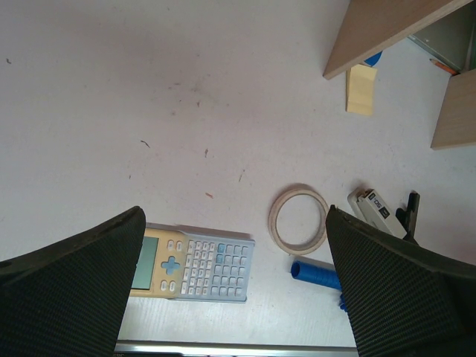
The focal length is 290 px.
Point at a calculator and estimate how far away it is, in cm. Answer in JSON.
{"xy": [182, 265], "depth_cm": 34.4}
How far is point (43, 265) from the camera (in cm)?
7.6
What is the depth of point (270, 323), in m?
0.40
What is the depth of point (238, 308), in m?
0.38
